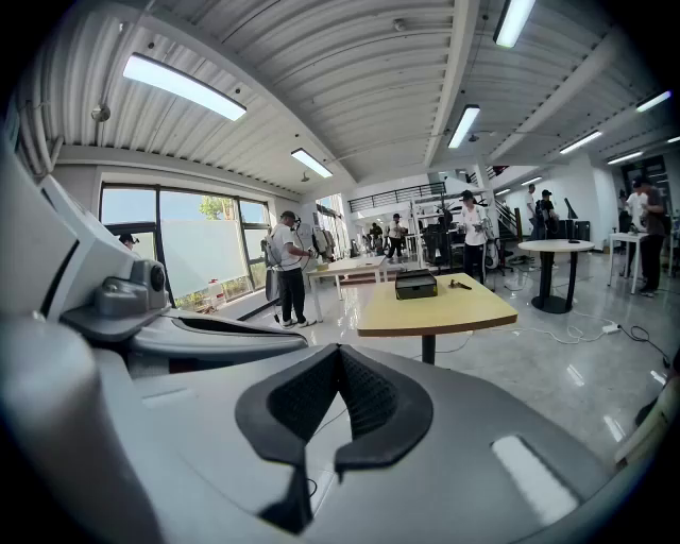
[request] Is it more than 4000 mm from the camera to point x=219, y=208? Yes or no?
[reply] Yes
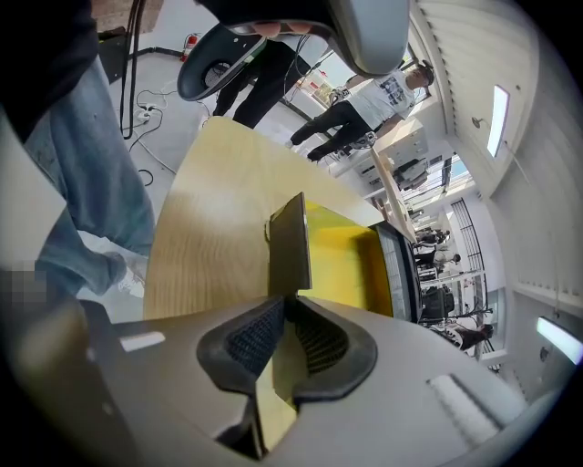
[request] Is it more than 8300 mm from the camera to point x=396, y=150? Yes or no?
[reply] No
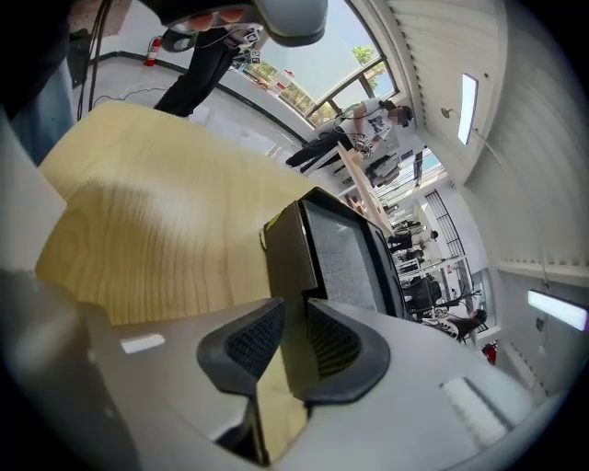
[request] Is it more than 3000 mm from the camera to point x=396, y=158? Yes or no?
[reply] Yes
